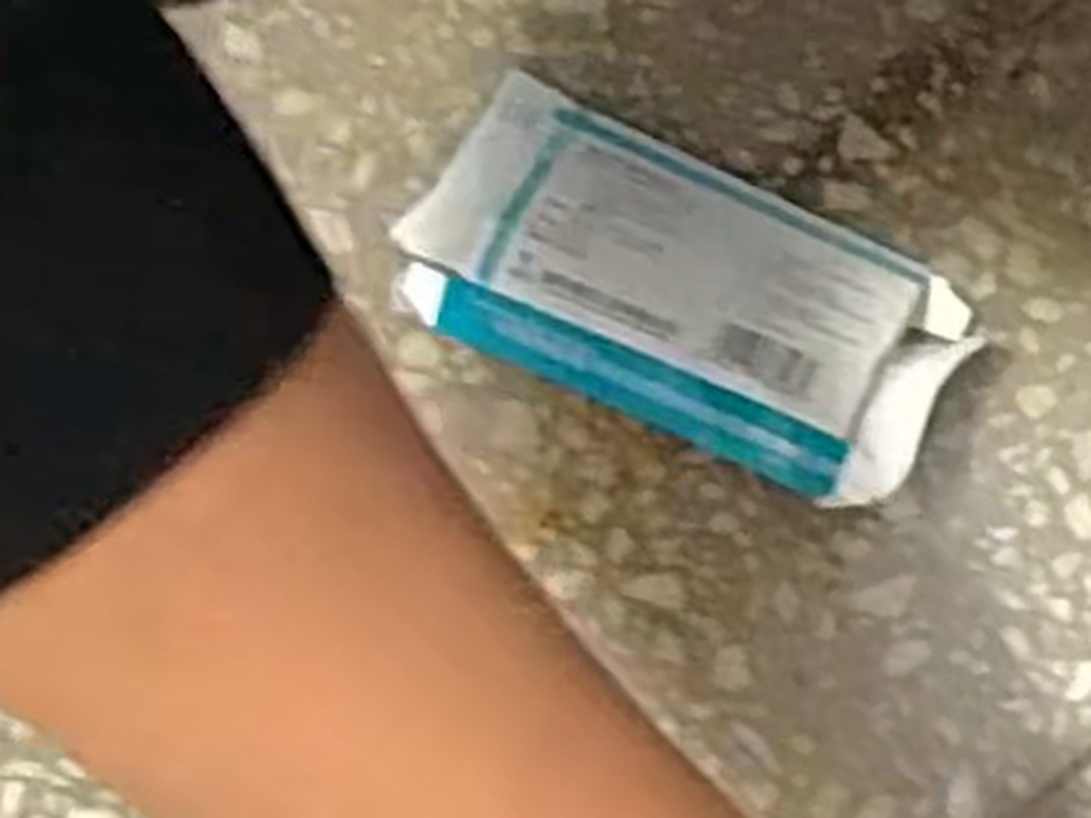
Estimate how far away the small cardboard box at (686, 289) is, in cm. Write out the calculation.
Endpoints: (435, 180), (930, 417)
Actual span: about 14.7 cm
Span in pixels = sqrt((930 - 435)^2 + (417 - 180)^2) = 549 px
Focal length: about 1750 px
Depth = focal length * actual span / span in pixels = 1750 * 14.7 / 549 = 46.9 cm
